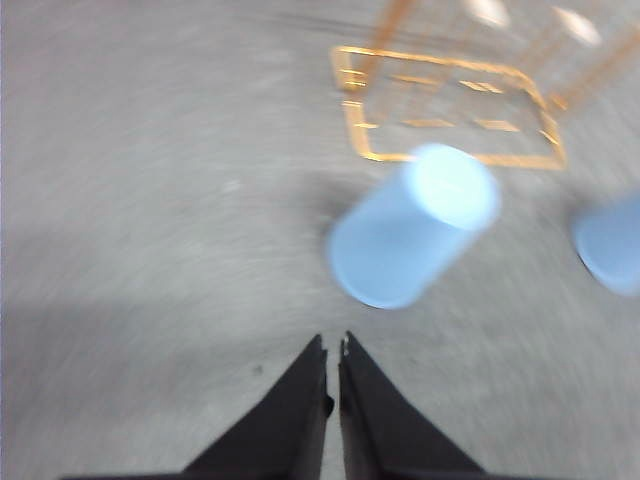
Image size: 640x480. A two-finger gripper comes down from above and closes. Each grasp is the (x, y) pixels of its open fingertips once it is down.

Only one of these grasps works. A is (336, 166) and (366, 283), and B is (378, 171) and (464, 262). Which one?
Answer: B

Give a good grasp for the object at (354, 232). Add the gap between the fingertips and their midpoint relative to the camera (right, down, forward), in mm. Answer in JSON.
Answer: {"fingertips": [[372, 171], [469, 263]], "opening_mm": 84, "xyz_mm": [55, -14, 286]}

